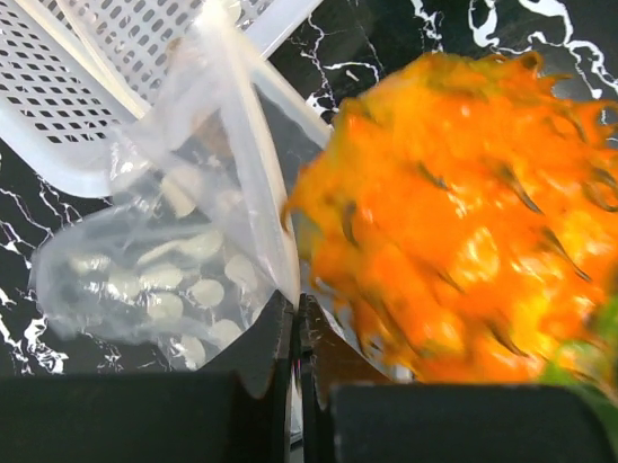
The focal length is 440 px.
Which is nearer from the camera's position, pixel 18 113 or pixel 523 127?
pixel 523 127

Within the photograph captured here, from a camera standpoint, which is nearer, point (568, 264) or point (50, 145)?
point (568, 264)

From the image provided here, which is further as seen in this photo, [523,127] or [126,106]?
[126,106]

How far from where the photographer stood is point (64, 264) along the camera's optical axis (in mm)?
342

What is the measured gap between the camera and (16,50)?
11.24 inches

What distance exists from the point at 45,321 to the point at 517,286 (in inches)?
14.72

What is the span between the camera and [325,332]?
107 millimetres

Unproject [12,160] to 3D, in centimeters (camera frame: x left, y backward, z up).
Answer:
(23.6, -34.6, 5.7)

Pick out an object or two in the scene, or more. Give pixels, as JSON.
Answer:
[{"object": "zipper strip", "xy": [252, 162]}]

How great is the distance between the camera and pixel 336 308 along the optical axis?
13.2 centimetres

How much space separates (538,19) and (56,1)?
0.351 metres

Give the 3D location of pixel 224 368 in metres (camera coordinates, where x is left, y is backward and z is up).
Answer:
(0.016, -0.082, -0.026)

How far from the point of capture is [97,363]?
0.359 m

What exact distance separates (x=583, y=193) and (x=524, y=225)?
0.63 inches

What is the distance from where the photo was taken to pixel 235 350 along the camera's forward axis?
0.093m

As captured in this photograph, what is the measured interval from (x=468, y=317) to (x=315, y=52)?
269 millimetres

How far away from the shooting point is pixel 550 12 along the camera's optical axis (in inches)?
12.50

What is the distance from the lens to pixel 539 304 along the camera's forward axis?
105mm
